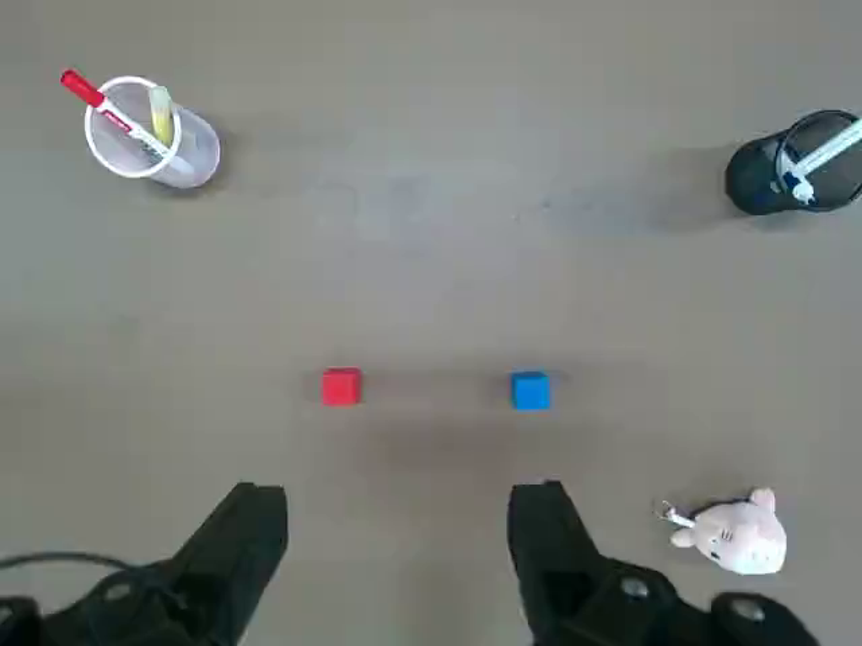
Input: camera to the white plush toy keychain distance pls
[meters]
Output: 0.56
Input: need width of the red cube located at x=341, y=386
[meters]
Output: 0.04
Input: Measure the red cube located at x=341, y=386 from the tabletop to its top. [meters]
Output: 0.04
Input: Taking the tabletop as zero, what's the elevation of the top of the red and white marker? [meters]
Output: 0.12
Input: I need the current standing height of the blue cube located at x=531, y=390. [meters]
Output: 0.04
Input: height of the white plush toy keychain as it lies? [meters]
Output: 0.06
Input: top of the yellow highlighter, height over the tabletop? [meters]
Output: 0.11
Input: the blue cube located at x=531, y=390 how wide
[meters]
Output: 0.04
